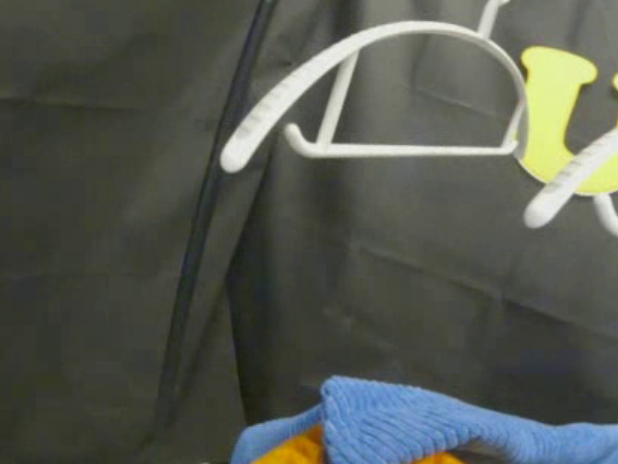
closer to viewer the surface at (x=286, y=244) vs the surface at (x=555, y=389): surface at (x=555, y=389)
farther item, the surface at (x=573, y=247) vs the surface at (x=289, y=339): surface at (x=289, y=339)
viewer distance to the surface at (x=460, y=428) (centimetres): 12
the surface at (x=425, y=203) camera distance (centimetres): 99
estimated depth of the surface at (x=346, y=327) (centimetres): 111
